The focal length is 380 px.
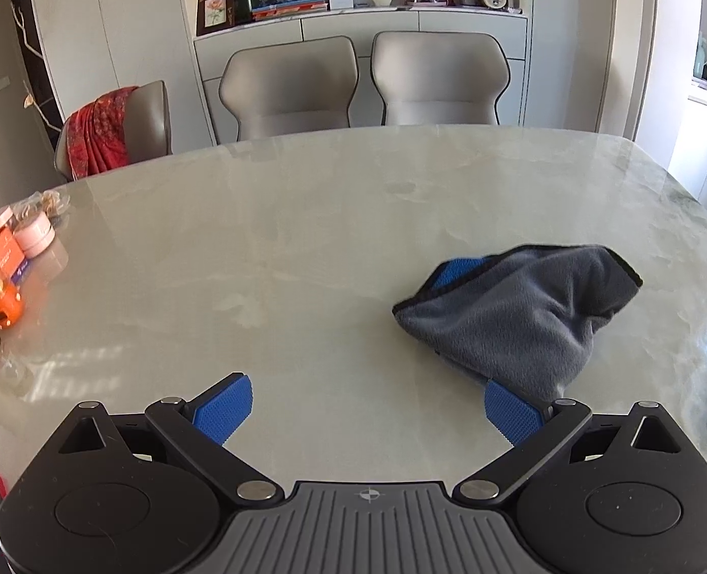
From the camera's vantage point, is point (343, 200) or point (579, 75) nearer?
point (343, 200)

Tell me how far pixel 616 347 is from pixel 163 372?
45.5 cm

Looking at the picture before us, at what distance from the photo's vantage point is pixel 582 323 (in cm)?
30.5

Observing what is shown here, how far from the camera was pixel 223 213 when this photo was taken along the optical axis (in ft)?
1.77

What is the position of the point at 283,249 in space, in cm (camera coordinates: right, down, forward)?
(-8.7, -4.6, 46.2)

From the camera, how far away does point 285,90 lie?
1142 millimetres

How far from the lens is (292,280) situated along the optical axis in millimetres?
422

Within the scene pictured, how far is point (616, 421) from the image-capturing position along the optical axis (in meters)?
0.08

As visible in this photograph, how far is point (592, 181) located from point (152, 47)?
1.60 m

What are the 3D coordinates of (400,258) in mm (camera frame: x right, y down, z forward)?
(53, -33, 432)

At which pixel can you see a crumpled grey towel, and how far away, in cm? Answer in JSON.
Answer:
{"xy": [519, 313], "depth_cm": 30.0}

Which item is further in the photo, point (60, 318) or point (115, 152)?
point (115, 152)

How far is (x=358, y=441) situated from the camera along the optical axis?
0.929 ft

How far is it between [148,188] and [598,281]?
746 mm

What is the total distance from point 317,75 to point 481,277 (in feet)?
3.40

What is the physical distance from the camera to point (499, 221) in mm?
466

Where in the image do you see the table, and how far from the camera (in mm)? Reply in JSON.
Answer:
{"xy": [316, 211], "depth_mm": 516}

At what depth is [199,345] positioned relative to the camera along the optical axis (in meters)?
0.37

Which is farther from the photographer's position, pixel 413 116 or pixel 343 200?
pixel 413 116
